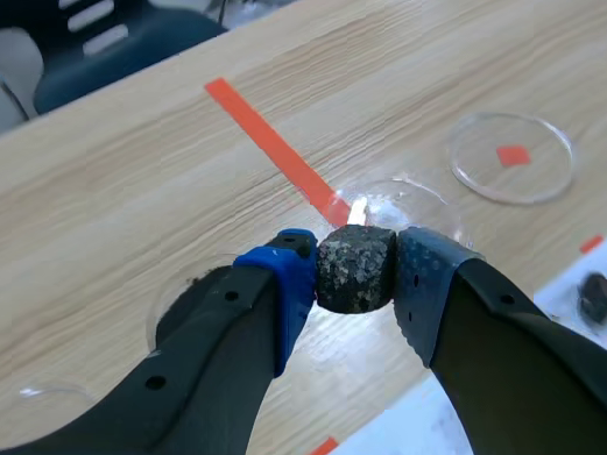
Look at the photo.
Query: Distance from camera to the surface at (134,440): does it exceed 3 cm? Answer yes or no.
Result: Yes.
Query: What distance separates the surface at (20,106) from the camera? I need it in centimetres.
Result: 84.8
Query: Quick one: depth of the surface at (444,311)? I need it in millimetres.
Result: 112
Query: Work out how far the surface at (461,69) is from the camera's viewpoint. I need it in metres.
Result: 0.416
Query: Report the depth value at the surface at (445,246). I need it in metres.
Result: 0.119
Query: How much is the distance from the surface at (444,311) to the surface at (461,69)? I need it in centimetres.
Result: 36.2
